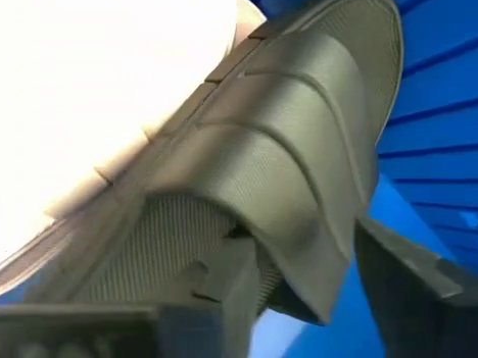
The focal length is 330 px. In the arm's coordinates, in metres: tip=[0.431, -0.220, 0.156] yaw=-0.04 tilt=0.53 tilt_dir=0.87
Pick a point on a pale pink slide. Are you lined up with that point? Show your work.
Pale pink slide: pixel (91, 83)
Spot straight below the gripper: (307, 226)
Error right in the image ≈ -0.076 m
Error up in the image ≈ 0.056 m
Image right, in the arm's axes = (cos(yaw), sin(yaw)) = (cos(-0.04), sin(-0.04)) = (0.999, -0.040)
Image up, in the arm's axes = (-sin(yaw), cos(yaw)) = (0.040, 0.999)
Move = error right · image right + error up · image up = -0.076 · (0.999, -0.040) + 0.056 · (0.040, 0.999) = (-0.074, 0.059) m
Target = tip + move = (0.431, -0.220) + (-0.074, 0.059) = (0.357, -0.161) m
Distance to move = √((-0.074)² + 0.059²) = 0.095 m
Lined up (within 0.02 m)? 0.095 ≥ 0.02, so no
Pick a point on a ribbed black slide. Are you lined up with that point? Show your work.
Ribbed black slide: pixel (275, 185)
Spot straight below the gripper: (307, 226)
Error right in the image ≈ -0.014 m
Error up in the image ≈ 0.014 m
Image right, in the arm's axes = (cos(yaw), sin(yaw)) = (cos(-0.04), sin(-0.04)) = (0.999, -0.040)
Image up, in the arm's axes = (-sin(yaw), cos(yaw)) = (0.040, 0.999)
Move = error right · image right + error up · image up = -0.014 · (0.999, -0.040) + 0.014 · (0.040, 0.999) = (-0.013, 0.015) m
Target = tip + move = (0.431, -0.220) + (-0.013, 0.015) = (0.418, -0.205) m
Distance to move = √((-0.013)² + 0.015²) = 0.01985 m
Lined up (within 0.02 m)? 0.01985 < 0.02, so yes
